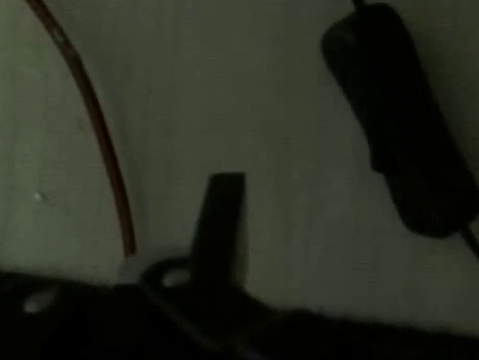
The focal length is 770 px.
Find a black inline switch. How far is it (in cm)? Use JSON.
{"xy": [371, 55], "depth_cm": 18.1}
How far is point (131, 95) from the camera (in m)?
0.194
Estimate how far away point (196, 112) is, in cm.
19.6
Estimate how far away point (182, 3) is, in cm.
19.3
